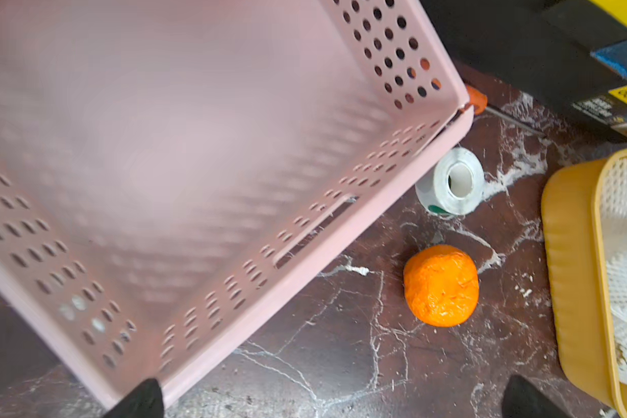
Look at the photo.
Input: Relative to the gripper, how far over to the left or right is the pink basket at column 374, row 20 (centimetres)?
Output: right 3.0
Input: In which lateral direction, left or right, does the yellow tray at column 569, row 272 sit relative to the gripper?
Output: right
Input: how far in front of the tool tip is the yellow tray at column 569, row 272, along the approach
(in centimetres) Leave out the unit.
Output: 20.2
Input: How far ahead along the tool axis is the pink basket at column 374, row 20 from the TCP (centimetres)? Leave out the unit.
Output: 20.6
Input: From the gripper's perspective, how far above or below its aim is the pink basket at column 374, row 20 (centimetres)?
Output: up 8.3
